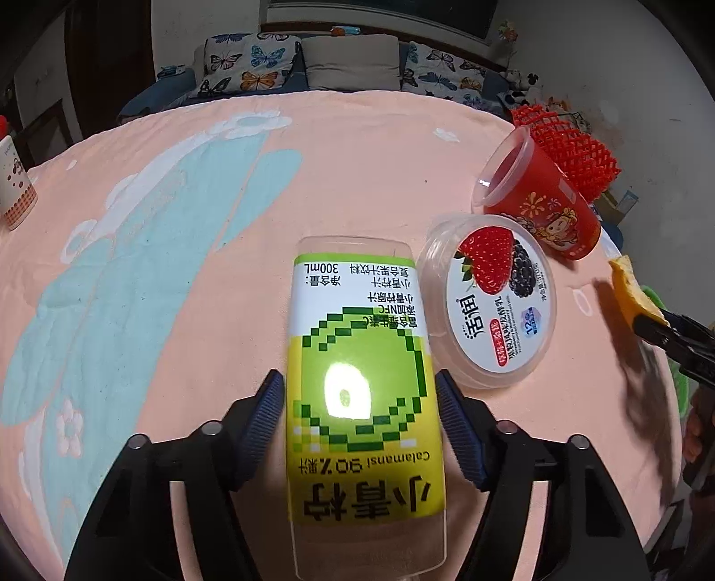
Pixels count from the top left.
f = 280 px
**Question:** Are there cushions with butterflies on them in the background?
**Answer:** Yes, there are butterfly-patterned cushions on the sofa.

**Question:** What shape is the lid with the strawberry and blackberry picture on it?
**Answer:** The lid is round.

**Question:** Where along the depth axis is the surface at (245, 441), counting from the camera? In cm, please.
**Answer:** Looks like 7.1 centimetres.

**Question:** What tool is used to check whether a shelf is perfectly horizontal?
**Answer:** A spirit level

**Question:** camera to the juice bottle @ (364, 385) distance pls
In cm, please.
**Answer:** It's roughly 8.6 centimetres from the lens.

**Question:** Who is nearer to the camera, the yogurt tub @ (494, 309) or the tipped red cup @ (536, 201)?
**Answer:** I'd say the yogurt tub.

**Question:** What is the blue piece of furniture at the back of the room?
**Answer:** A sofa

